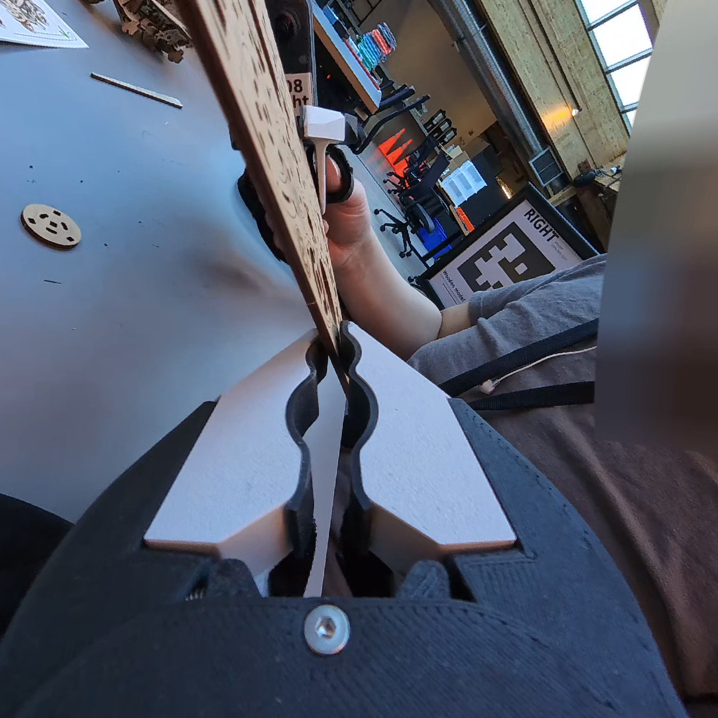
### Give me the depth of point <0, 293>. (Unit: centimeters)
It's roughly 15.7 centimeters from the lens.

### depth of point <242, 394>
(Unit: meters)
The camera is 0.096 meters from point <242, 394>.

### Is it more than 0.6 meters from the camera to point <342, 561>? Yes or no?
no

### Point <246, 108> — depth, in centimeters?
Estimated at 6.3 centimeters.

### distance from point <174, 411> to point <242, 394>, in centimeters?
It's about 12.4 centimeters.

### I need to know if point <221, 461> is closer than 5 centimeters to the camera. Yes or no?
no

